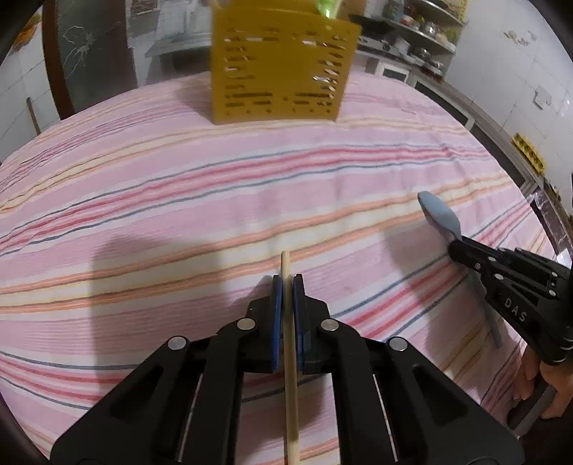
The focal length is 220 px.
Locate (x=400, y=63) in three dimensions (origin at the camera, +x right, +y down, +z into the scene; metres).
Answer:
(0.727, -1.052, 0.974)

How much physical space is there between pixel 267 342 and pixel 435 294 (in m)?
0.133

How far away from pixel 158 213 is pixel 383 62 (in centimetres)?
142.9

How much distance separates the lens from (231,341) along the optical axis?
6.4 centimetres

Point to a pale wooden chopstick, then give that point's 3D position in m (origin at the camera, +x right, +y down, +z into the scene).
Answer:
(286, 264), at (0.000, 0.022, 0.129)

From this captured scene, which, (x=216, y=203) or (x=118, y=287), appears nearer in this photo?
(x=118, y=287)

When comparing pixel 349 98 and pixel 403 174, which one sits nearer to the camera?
pixel 403 174

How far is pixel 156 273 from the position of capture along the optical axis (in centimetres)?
11.7

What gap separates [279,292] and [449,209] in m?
0.197

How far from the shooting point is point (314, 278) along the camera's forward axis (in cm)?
13.0

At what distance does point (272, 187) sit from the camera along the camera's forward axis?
16.5 cm

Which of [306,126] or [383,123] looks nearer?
[306,126]

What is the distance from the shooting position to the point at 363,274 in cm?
13.5

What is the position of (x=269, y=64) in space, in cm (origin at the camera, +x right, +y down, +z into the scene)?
(-1.7, -16.1, 17.4)

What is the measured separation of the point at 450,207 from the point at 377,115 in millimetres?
173

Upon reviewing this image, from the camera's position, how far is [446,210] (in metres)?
0.181

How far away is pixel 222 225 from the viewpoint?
0.142 m

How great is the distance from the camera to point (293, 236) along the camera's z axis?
0.144m
